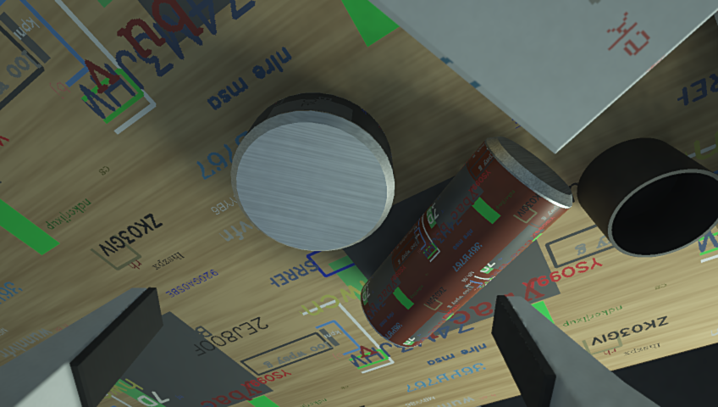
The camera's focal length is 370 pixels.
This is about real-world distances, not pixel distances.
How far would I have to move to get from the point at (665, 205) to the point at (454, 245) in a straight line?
roughly 5 inches

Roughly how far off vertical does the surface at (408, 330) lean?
roughly 87°

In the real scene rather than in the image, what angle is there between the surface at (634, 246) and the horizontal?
roughly 90°

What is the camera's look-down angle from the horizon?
roughly 56°

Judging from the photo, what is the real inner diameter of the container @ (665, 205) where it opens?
roughly 2 inches

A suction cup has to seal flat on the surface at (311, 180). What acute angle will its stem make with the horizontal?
roughly 90°

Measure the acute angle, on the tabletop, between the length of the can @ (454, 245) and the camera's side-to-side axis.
roughly 60°

